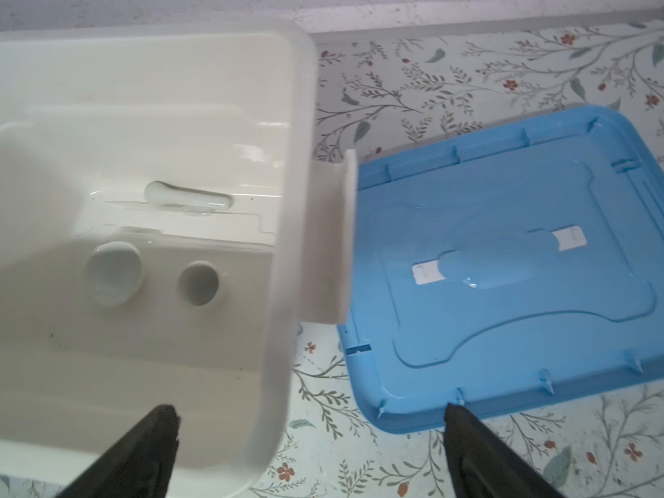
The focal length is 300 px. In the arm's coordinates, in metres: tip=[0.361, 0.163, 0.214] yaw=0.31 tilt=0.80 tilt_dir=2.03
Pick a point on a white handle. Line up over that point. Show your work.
White handle: at (333, 183)
Going straight down, the gripper lands at: (339, 380)
Gap right in the image: about 0.007 m, ignoring height (the point only appears left of the landing spot because of the viewpoint)
Gap up in the image: about 0.108 m
Image right, in the arm's axes = (cos(yaw), sin(yaw)) = (cos(0.31), sin(0.31)) = (0.952, 0.305)
Image up, in the arm's axes = (-sin(yaw), cos(yaw)) = (-0.305, 0.952)
Move = gap right * image right + gap up * image up = 0.007 * (0.952, 0.305) + 0.108 * (-0.305, 0.952) = (-0.026, 0.105) m
New position = tip + move = (0.361, 0.163) + (-0.026, 0.105) = (0.335, 0.268) m
Length of the move = sqrt((-0.026)^2 + 0.105^2) = 0.108 m
Lined up to begin with (within 0.02 m)? 0.108 >= 0.02, so no
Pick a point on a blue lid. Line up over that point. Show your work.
Blue lid: at (540, 281)
Going straight down, the gripper lands at: (339, 380)
Gap right in the image: about 0.194 m
Gap up in the image: about 0.083 m
Image right, in the arm's axes = (cos(yaw), sin(yaw)) = (cos(0.31), sin(0.31)) = (0.952, 0.305)
Image up, in the arm's axes = (-sin(yaw), cos(yaw)) = (-0.305, 0.952)
Move = gap right * image right + gap up * image up = 0.194 * (0.952, 0.305) + 0.083 * (-0.305, 0.952) = (0.159, 0.138) m
New position = tip + move = (0.361, 0.163) + (0.159, 0.138) = (0.520, 0.301) m
Length of the move = sqrt(0.159^2 + 0.138^2) = 0.211 m
Lined up to begin with (within 0.02 m)? 0.211 >= 0.02, so no
